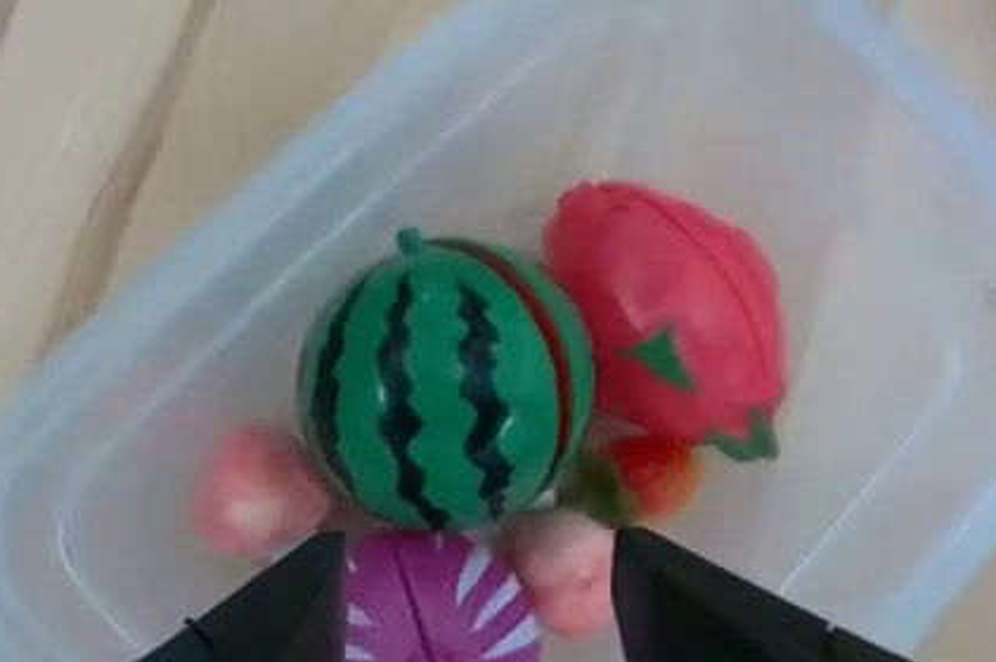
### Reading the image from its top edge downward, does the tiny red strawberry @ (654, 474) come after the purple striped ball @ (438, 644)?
no

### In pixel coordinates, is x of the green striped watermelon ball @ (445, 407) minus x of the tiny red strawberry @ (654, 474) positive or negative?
negative

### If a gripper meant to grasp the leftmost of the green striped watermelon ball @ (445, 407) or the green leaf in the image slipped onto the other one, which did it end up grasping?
the green leaf

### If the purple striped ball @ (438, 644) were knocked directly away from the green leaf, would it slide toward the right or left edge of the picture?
left

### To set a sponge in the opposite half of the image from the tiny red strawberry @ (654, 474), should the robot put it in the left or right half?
left

